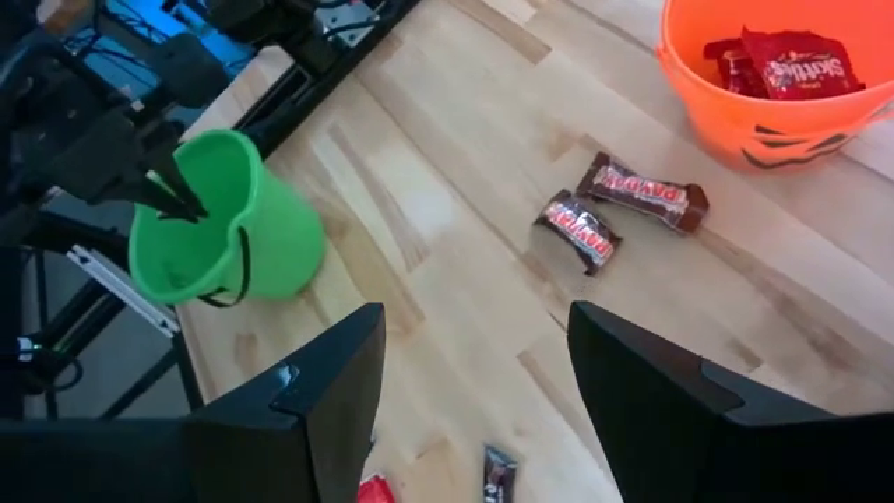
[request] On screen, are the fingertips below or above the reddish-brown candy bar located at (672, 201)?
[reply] Below
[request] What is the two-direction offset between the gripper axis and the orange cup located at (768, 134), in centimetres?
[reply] Right by 18.1 centimetres; up by 2.6 centimetres
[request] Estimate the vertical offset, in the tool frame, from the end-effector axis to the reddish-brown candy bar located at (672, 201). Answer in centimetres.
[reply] Down by 2.9 centimetres
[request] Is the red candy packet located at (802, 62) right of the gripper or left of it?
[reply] Right
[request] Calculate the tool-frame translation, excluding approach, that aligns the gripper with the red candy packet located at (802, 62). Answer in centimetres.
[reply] Right by 23.4 centimetres; up by 6.8 centimetres
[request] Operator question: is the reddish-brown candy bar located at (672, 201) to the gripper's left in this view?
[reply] No
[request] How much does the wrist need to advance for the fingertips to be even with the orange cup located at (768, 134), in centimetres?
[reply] 17.9 centimetres
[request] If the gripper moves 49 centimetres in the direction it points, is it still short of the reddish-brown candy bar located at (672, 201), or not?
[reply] No
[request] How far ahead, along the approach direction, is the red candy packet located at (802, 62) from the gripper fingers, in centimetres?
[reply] 23.9 centimetres
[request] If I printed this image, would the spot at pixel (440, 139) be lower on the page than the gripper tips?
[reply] No
